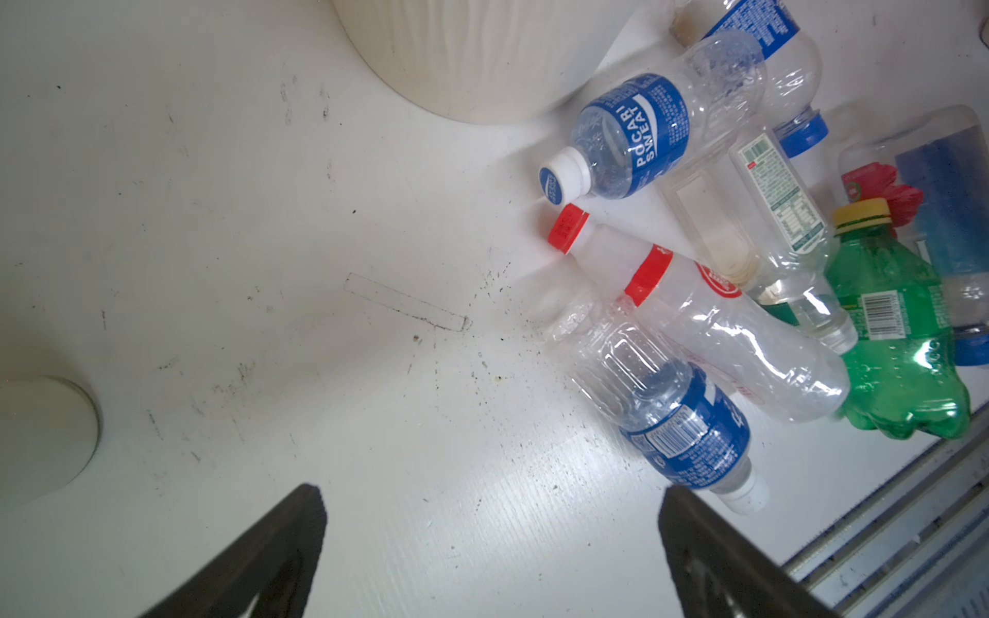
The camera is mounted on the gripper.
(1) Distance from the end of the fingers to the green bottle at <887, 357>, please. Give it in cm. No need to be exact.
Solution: approximately 31 cm
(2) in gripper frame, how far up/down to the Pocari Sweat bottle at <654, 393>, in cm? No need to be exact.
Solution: down: 4 cm
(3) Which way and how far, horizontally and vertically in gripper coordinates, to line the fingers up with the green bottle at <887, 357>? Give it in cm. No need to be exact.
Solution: right: 27 cm and down: 5 cm
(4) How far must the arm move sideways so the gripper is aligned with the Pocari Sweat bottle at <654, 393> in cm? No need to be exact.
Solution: right: 9 cm
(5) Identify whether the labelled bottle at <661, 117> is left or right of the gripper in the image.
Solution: right
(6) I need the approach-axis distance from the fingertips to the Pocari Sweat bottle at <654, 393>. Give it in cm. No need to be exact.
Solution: approximately 9 cm
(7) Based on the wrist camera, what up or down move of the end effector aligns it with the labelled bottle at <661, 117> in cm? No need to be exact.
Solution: up: 9 cm
